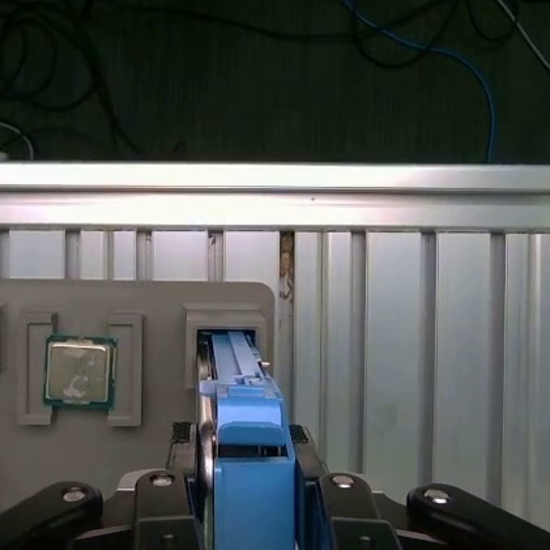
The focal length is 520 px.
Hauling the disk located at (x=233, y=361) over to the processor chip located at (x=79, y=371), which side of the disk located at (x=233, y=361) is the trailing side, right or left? right
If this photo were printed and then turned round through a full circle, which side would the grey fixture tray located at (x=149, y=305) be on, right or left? left
